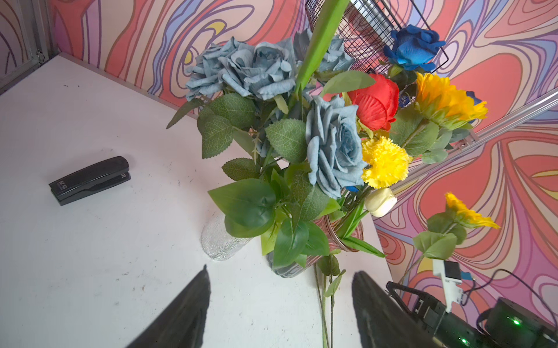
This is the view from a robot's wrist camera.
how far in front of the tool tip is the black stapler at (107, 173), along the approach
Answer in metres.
0.235 metres

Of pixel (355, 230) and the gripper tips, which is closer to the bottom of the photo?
the gripper tips

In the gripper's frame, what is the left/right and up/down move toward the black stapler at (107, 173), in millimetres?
296 millimetres left, then 66 millimetres down

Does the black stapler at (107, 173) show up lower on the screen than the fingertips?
no

